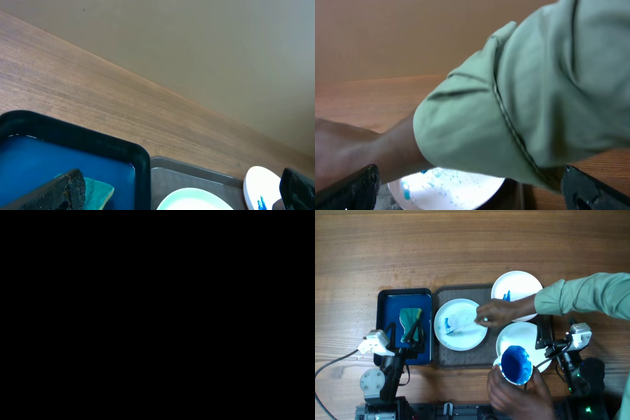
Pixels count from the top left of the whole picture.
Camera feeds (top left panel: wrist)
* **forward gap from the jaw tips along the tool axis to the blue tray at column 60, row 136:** 15.1 centimeters.
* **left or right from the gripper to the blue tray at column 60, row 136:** Left.
